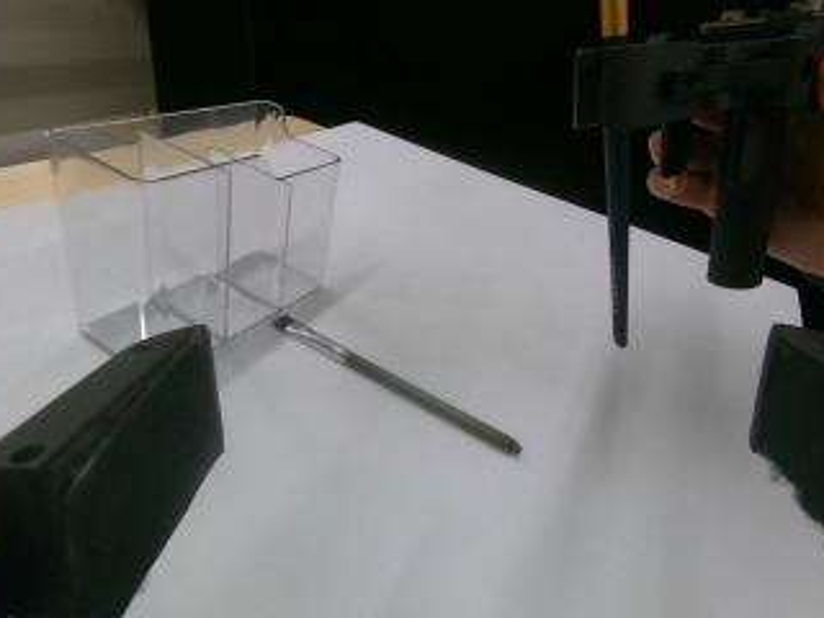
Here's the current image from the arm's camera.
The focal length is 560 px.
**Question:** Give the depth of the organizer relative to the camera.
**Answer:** 0.229 meters, roughly.

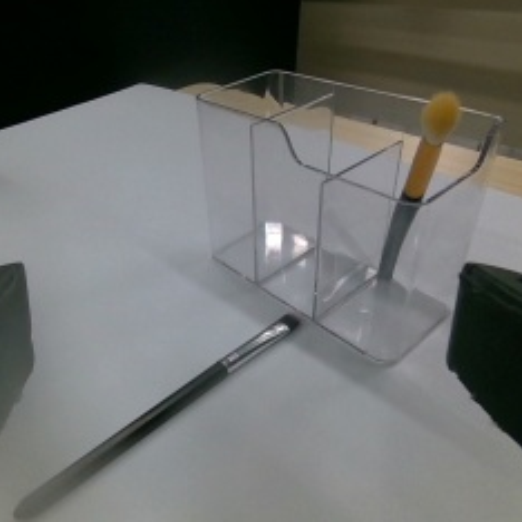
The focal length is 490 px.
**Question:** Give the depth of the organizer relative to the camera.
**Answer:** 0.246 meters, roughly.

